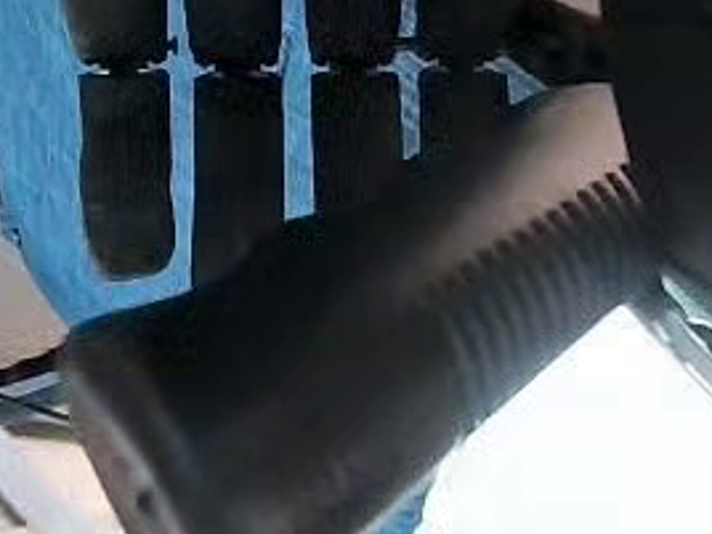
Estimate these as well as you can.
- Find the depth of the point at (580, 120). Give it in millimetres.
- Estimated at 86 millimetres.
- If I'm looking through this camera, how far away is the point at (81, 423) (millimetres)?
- Roughly 89 millimetres.
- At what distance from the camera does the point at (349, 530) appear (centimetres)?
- I'd estimate 8.8 centimetres.
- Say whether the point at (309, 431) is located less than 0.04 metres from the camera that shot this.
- No
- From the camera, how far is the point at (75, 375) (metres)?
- I'd estimate 0.088 metres.
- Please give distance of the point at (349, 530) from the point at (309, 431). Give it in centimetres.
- Around 1.2 centimetres.
